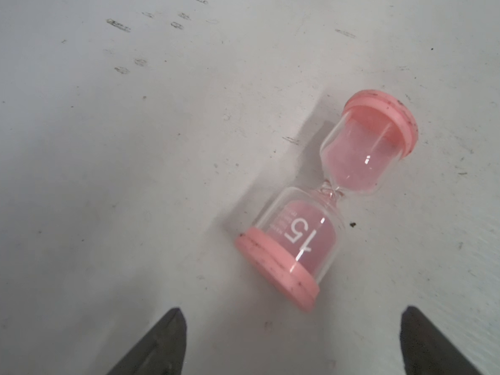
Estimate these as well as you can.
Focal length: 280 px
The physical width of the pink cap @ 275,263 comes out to 1.3 cm.
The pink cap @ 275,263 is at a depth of 11.8 cm.
